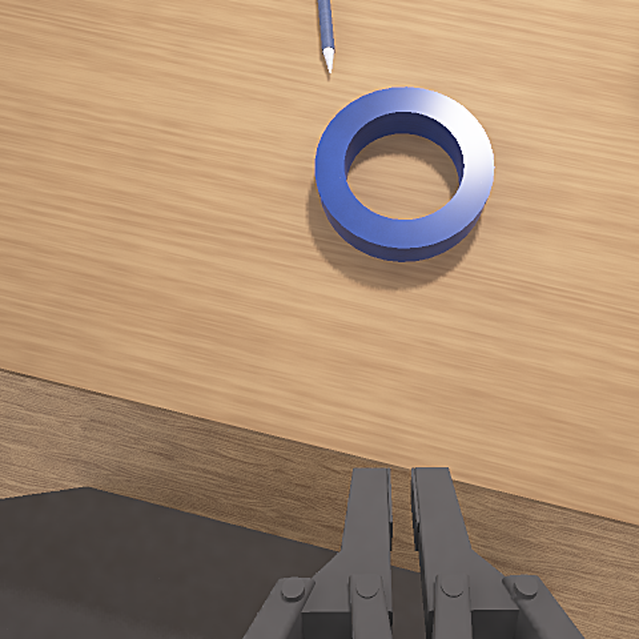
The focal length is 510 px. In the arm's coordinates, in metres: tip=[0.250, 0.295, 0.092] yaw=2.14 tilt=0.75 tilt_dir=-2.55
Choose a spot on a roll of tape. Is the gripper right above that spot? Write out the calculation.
Roll of tape: at (409, 120)
Spot straight below the gripper: (392, 460)
Error right in the picture ≈ 0.015 m
Error up in the picture ≈ 0.218 m
Picture right, in the arm's axes = (cos(yaw), sin(yaw)) = (cos(2.14), sin(2.14)) = (-0.539, 0.842)
Picture up, in the arm's axes = (-sin(yaw), cos(yaw)) = (-0.842, -0.539)
Move = error right × picture right + error up × picture up = 0.015 × (-0.539, 0.842) + 0.218 × (-0.842, -0.539) = (-0.192, -0.105) m
New position = tip + move = (0.250, 0.295) + (-0.192, -0.105) = (0.058, 0.190) m
Length of the move = √((-0.192)² + (-0.105)²) = 0.219 m
Lined up (within 0.02 m)? 0.219 ≥ 0.02, so no
